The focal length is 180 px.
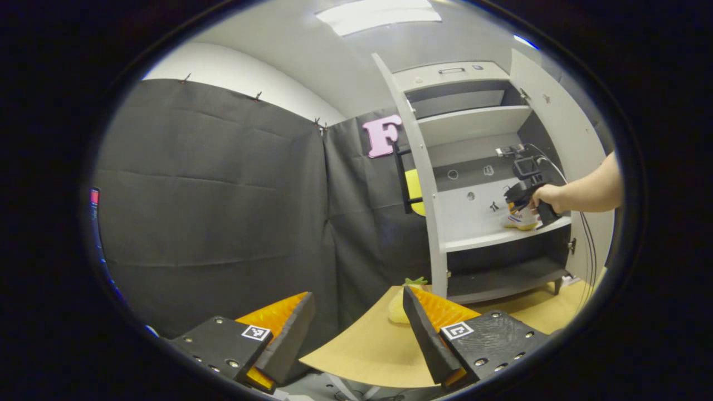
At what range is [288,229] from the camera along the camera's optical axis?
1.02 m

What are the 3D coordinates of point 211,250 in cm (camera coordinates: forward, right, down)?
(60.1, -67.3, 25.8)

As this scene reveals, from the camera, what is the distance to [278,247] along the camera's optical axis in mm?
925

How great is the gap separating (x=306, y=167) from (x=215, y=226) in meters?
0.79

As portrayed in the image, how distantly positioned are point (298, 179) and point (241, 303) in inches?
38.59

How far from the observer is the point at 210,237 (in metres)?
0.61

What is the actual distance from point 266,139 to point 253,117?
0.779 feet

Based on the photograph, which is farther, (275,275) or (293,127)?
(293,127)

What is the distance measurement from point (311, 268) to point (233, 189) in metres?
0.72

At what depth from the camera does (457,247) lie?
0.46m

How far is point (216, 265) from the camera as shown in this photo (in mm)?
598

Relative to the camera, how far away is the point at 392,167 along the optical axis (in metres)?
0.92

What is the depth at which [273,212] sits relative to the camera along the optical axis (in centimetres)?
97.7

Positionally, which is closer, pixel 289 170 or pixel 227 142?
pixel 227 142

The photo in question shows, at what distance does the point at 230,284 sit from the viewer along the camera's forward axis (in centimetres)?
61.6

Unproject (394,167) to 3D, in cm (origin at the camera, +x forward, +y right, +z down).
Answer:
(91.5, 20.2, -21.0)

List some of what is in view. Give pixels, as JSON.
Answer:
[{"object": "yellow plush toy", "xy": [398, 312]}, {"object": "tan table", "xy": [367, 351]}]

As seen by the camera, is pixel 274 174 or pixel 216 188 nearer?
pixel 216 188
